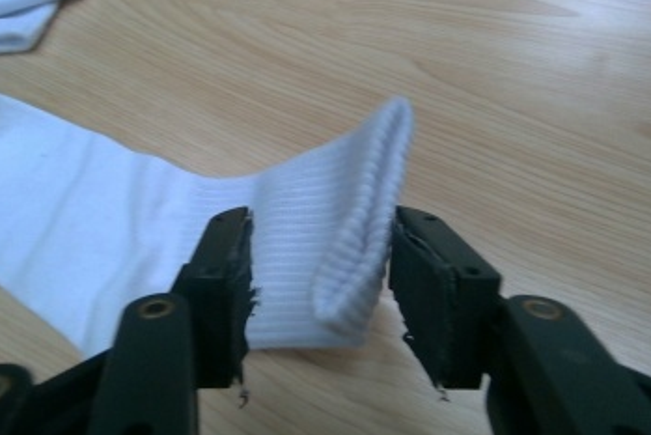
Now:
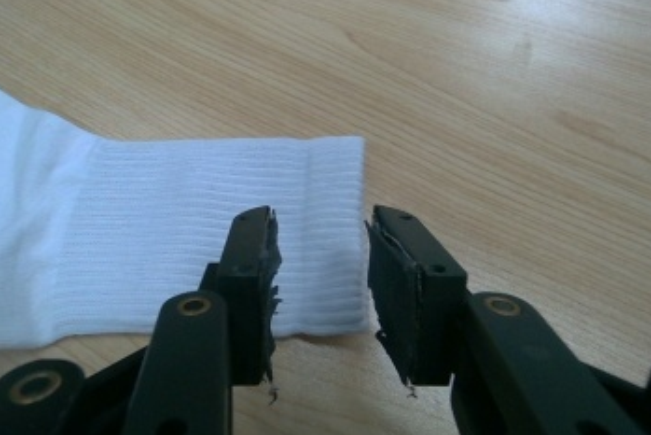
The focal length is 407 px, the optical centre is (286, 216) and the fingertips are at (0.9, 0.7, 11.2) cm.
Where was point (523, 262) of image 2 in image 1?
[614, 276]
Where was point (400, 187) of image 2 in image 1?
[481, 208]
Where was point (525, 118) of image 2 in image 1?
[605, 132]
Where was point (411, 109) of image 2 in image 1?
[486, 131]
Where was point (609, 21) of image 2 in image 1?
out of view
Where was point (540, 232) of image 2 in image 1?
[630, 246]
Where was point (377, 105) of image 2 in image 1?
[451, 129]
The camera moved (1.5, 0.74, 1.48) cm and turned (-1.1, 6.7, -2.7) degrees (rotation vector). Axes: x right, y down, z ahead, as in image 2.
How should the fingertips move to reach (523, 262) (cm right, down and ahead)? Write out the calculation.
Same point in image 1: (614, 276)
Lens distortion: small, but the shift is too small to rely on once the turn is undone
Depth by eye ≈ 13.6 cm
Right of the camera = (x - centre x) * depth / focal length = (523 - 286) * 13.6 / 407 = 7.9 cm
Down from the camera = (y - centre y) * depth / focal length = (262 - 216) * 13.6 / 407 = 1.5 cm
Offset = (right, down, depth) - fingertips = (7.9, 1.5, 13.6) - (0.9, 0.7, 11.2) = (7.0, 0.8, 2.4) cm
Between the fingers? no
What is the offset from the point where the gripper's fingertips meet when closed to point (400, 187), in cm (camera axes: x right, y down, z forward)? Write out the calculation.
Same point in image 1: (481, 208)
Lens distortion: small
Without the rotation = (481, 208) rotated by (1.1, -6.7, 2.7) degrees = (426, 208)
Parallax in x = 426 - 400 = 26 px
Pixels from centre = 426 - 286 = 140 px
Depth = (focal length * move right - pixels from centre * move ahead) / parallax = (407 * 1.5 - 140 * 1.48) / 26 = (610.5 - 207.2) / 26 = 403.3 / 26 = 15.5 cm
Right of the camera = (x - centre x) * depth / focal length = (400 - 286) * 15.5 / 407 = 4.3 cm
Down from the camera = (y - centre y) * depth / focal length = (187 - 216) * 15.5 / 407 = -1.1 cm
Offset = (right, down, depth) - fingertips = (4.3, -1.1, 15.5) - (0.9, 0.7, 11.2) = (3.4, -1.8, 4.3) cm
Between the fingers? no
